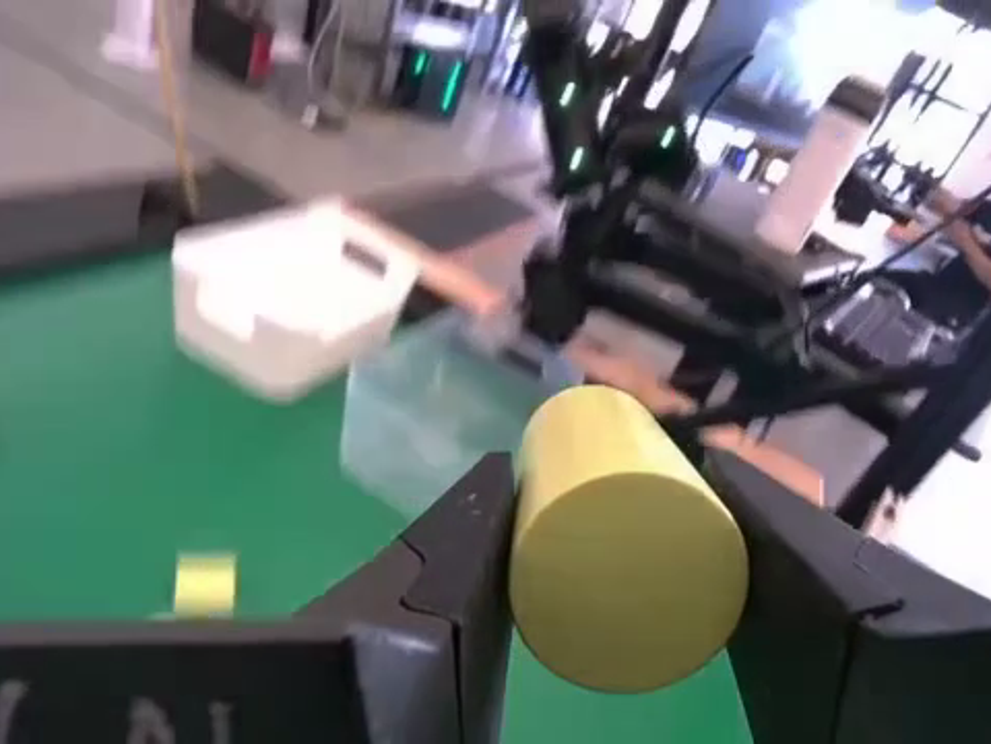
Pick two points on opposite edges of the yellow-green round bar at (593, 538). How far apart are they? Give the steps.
Real size ~ 2.8 cm
Endpoints: (512, 534), (743, 546)
Size in the image = sqrt((743 - 512)**2 + (546 - 534)**2) = 231 px
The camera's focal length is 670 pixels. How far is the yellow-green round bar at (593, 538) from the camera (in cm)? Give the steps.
Depth = focal length * real size / size in the image = 670 * 2.8 / 231 = 8.1 cm
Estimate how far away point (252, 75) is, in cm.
371.3
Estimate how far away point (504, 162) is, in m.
4.531
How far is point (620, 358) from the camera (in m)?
0.784
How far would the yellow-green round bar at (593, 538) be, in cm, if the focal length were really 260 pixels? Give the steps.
Depth = focal length * real size / size in the image = 260 * 2.8 / 231 = 3.2 cm
